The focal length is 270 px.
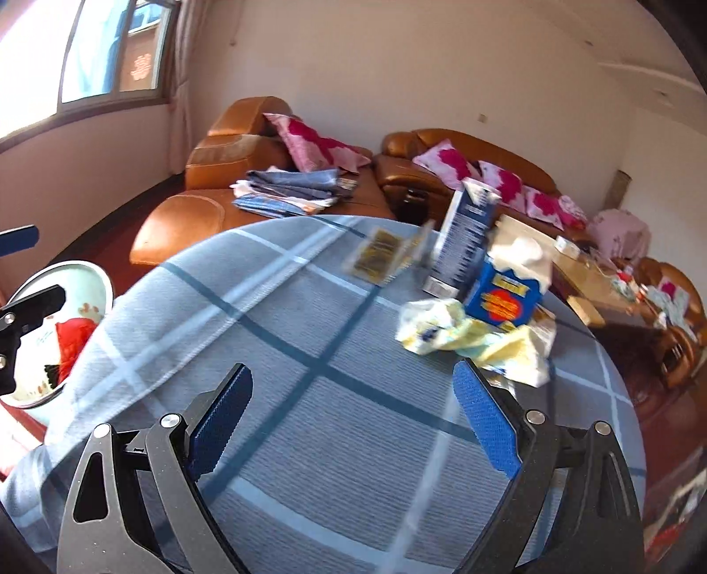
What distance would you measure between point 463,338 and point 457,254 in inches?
3.94

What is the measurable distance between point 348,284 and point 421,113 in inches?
101.06

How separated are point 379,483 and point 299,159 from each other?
144.1 centimetres

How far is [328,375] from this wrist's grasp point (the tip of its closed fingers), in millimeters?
68

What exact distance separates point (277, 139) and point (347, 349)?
4.651ft

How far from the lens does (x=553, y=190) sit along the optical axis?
2134mm

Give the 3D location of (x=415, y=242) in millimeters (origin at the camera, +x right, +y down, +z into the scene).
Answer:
(75, -54, 303)

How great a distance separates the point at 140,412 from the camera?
0.122 metres

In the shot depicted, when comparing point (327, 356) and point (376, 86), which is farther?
point (376, 86)

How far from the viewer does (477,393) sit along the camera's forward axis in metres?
0.090

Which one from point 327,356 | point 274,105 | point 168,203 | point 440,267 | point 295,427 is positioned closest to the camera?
point 295,427

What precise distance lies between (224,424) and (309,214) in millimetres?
860

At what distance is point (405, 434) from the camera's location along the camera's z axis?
161mm

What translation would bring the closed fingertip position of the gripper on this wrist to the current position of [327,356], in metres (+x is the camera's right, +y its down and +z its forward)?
(-0.018, 0.015, 0.074)

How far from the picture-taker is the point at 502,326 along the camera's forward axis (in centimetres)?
26.5

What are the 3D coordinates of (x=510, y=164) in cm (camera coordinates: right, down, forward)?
(153.5, -120.0, 207.4)

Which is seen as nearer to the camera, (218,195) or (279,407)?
(279,407)

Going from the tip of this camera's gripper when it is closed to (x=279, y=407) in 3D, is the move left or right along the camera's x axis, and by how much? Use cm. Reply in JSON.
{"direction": "left", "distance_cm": 4.7}

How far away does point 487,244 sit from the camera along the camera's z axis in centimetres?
24.3

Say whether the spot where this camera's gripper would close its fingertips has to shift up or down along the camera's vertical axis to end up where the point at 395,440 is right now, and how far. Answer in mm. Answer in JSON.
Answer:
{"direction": "down", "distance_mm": 61}

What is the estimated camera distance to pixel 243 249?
0.288m

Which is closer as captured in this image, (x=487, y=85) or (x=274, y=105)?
(x=274, y=105)

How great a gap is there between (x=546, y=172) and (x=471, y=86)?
1328mm

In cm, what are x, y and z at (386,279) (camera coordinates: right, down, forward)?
(4.0, -1.1, 29.6)

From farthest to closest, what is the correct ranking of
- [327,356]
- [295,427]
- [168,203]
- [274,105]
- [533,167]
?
[533,167] → [274,105] → [168,203] → [327,356] → [295,427]

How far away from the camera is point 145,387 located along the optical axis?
0.449ft

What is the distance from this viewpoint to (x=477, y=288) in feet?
0.859
